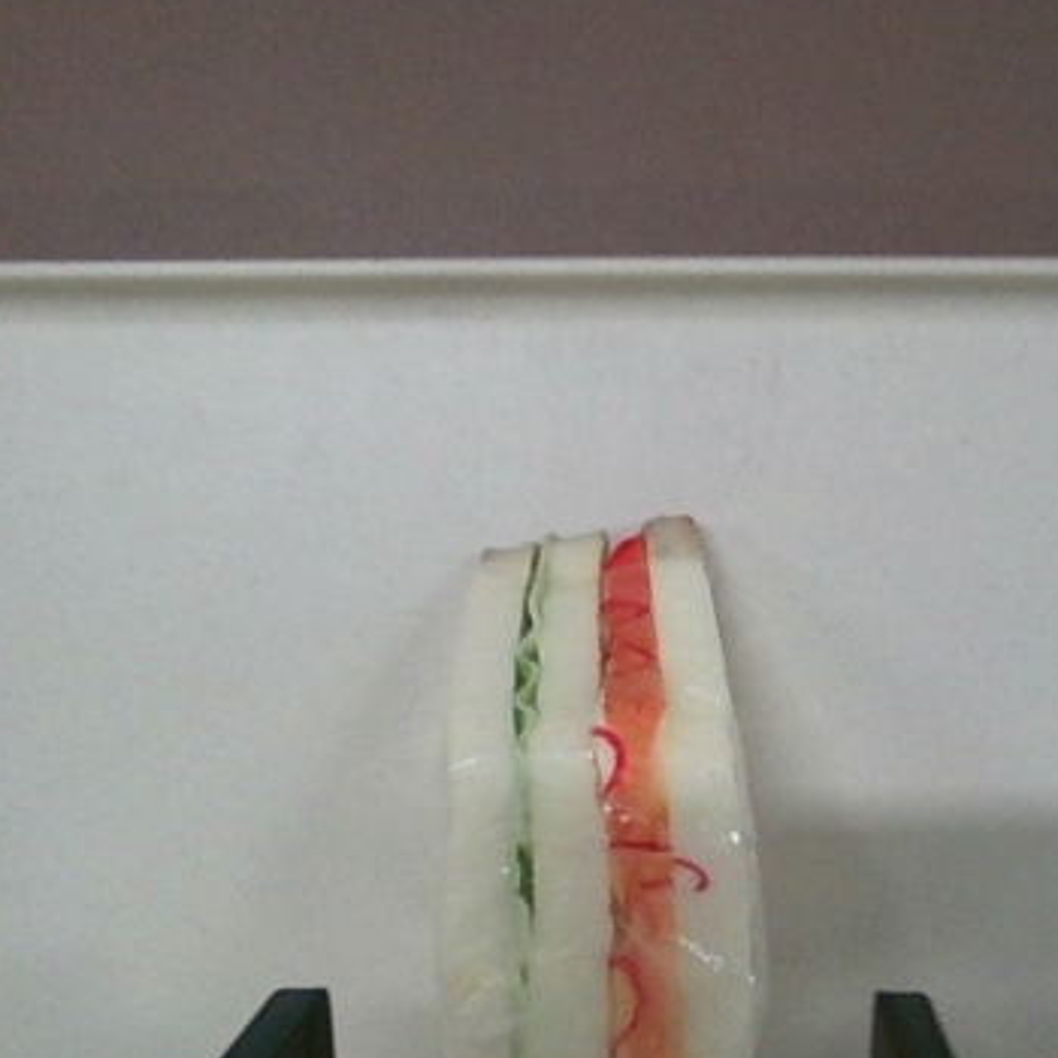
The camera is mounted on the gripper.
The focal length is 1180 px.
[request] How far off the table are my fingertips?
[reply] 9.1 centimeters
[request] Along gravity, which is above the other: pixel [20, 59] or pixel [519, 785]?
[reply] Pixel [519, 785]
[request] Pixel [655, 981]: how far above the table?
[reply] 7.9 centimeters
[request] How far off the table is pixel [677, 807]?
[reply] 7.1 centimeters
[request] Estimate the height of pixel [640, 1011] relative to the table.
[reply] 8.0 centimeters
